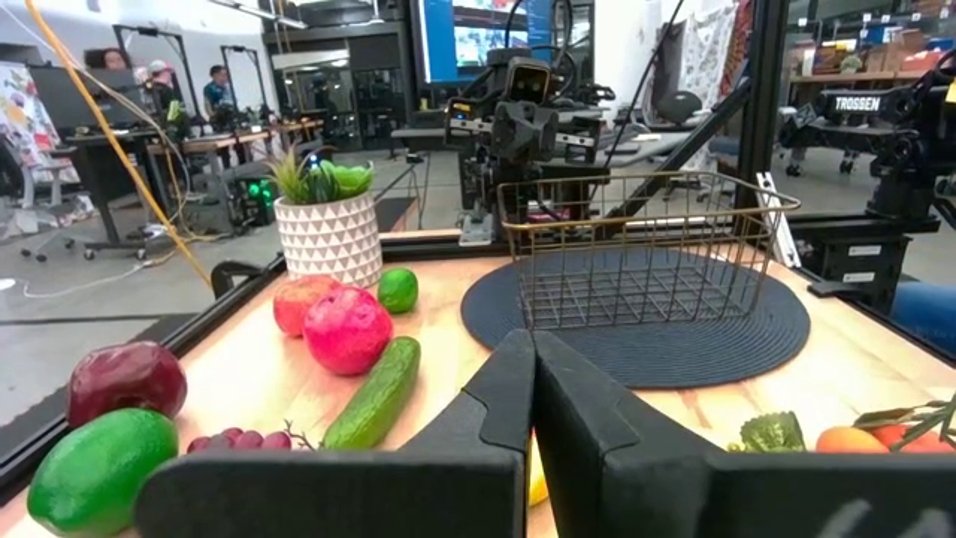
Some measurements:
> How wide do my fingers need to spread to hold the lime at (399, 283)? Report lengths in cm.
4.5 cm.
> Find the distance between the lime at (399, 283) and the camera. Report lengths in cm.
56.7 cm.
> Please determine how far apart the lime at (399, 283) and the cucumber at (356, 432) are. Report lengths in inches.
10.1 in.
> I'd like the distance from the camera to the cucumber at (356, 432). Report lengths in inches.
13.0 in.
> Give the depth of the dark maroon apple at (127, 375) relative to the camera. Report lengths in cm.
36.3 cm.
